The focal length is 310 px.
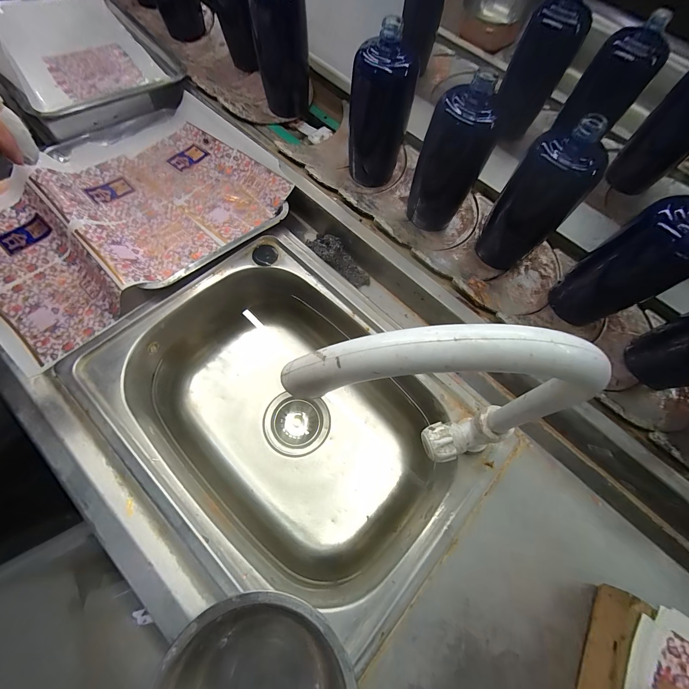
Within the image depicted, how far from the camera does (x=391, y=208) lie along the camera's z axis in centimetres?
50.1

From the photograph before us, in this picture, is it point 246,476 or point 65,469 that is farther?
point 246,476

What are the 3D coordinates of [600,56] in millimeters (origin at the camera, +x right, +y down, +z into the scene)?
(375, -422, 456)

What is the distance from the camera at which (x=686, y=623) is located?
0.288m

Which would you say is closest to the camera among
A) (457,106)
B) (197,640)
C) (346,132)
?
(197,640)

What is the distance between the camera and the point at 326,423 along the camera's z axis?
0.524 m

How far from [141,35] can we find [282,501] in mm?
874

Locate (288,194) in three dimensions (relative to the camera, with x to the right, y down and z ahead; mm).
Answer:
(-90, -241, 500)

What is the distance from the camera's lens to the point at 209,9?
0.659 m

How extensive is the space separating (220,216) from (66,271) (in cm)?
22.4

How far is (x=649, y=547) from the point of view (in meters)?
0.373

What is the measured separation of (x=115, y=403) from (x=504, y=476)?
1.576ft

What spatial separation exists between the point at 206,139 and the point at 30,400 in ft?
1.568

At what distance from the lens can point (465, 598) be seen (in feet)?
1.090

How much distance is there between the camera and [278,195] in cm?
50.0

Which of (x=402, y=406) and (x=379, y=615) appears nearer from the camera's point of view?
(x=379, y=615)

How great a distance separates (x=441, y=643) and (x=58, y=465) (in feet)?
1.466

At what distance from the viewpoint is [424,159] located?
436mm

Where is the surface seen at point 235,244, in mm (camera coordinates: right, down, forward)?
(-158, -146, 453)

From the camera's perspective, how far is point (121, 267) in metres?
0.406

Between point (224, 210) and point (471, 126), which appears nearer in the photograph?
point (471, 126)

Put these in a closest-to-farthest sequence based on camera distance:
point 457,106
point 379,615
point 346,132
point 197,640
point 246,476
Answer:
point 197,640 → point 379,615 → point 457,106 → point 246,476 → point 346,132

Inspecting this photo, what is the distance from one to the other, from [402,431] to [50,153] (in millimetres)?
708
